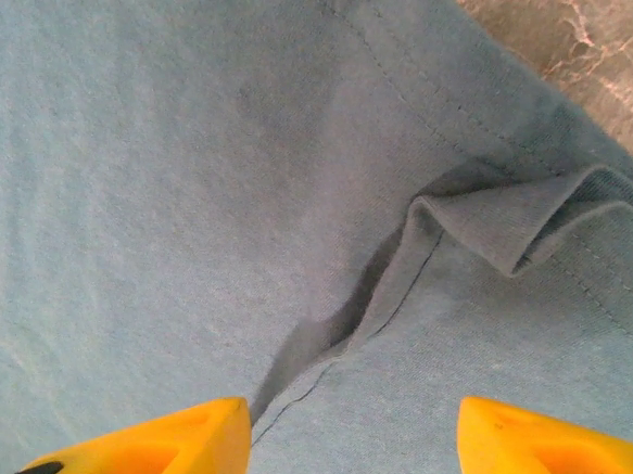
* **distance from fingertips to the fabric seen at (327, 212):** 5 cm
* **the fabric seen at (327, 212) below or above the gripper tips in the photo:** above
